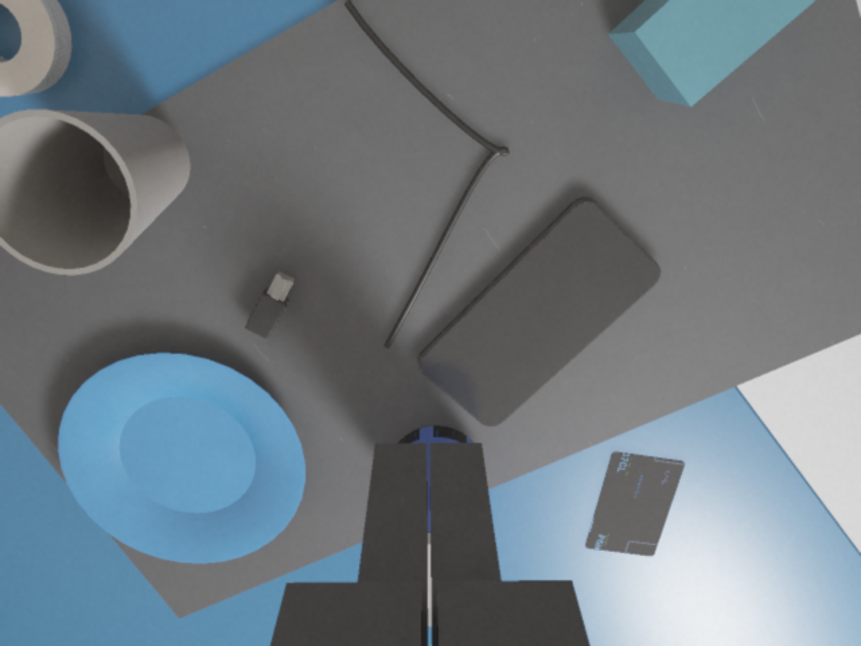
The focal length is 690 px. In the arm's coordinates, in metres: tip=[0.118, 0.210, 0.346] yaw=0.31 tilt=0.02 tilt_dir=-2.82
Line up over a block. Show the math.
Block: pixel (697, 41)
Where the gripper would land: (433, 217)
Offset right in the image ≈ 0.130 m
Offset up in the image ≈ 0.100 m
Image right, in the arm's axes = (cos(yaw), sin(yaw)) = (cos(0.31), sin(0.31)) = (0.952, 0.305)
Image up, in the arm's axes = (-sin(yaw), cos(yaw)) = (-0.305, 0.952)
Move = offset right × image right + offset up × image up = 0.130 × (0.952, 0.305) + 0.100 × (-0.305, 0.952) = (0.093, 0.135) m
New position = tip + move = (0.118, 0.210) + (0.093, 0.135) = (0.211, 0.345) m
Length of the move = √(0.093² + 0.135²) = 0.164 m
Already lined up (within 0.02 m)? 0.164 ≥ 0.02, so no
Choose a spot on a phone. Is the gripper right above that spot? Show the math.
Phone: pixel (540, 312)
Where the gripper would land: (433, 217)
Offset right in the image ≈ 0.068 m
Offset up in the image ≈ -0.060 m
Image right, in the arm's axes = (cos(yaw), sin(yaw)) = (cos(0.31), sin(0.31)) = (0.952, 0.305)
Image up, in the arm's axes = (-sin(yaw), cos(yaw)) = (-0.305, 0.952)
Move = offset right × image right + offset up × image up = 0.068 × (0.952, 0.305) + (-0.060) × (-0.305, 0.952) = (0.083, -0.036) m
New position = tip + move = (0.118, 0.210) + (0.083, -0.036) = (0.201, 0.174) m
Length of the move = √(0.083² + (-0.036)²) = 0.090 m
Lined up (within 0.02 m)? 0.090 ≥ 0.02, so no
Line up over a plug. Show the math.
Plug: pixel (269, 306)
Where the gripper would land: (433, 217)
Offset right in the image ≈ -0.103 m
Offset up in the image ≈ -0.054 m
Image right, in the arm's axes = (cos(yaw), sin(yaw)) = (cos(0.31), sin(0.31)) = (0.952, 0.305)
Image up, in the arm's axes = (-sin(yaw), cos(yaw)) = (-0.305, 0.952)
Move = offset right × image right + offset up × image up = -0.103 × (0.952, 0.305) + (-0.054) × (-0.305, 0.952) = (-0.082, -0.083) m
New position = tip + move = (0.118, 0.210) + (-0.082, -0.083) = (0.036, 0.127) m
Length of the move = √((-0.082)² + (-0.083)²) = 0.117 m
Already lined up (within 0.02 m)? 0.117 ≥ 0.02, so no
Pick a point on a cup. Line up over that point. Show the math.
Cup: pixel (84, 185)
Where the gripper would land: (433, 217)
Offset right in the image ≈ -0.199 m
Offset up in the image ≈ 0.026 m
Image right, in the arm's axes = (cos(yaw), sin(yaw)) = (cos(0.31), sin(0.31)) = (0.952, 0.305)
Image up, in the arm's axes = (-sin(yaw), cos(yaw)) = (-0.305, 0.952)
Move = offset right × image right + offset up × image up = -0.199 × (0.952, 0.305) + 0.026 × (-0.305, 0.952) = (-0.197, -0.036) m
New position = tip + move = (0.118, 0.210) + (-0.197, -0.036) = (-0.079, 0.174) m
Length of the move = √((-0.197)² + (-0.036)²) = 0.200 m
Already lined up (within 0.02 m)? 0.200 ≥ 0.02, so no
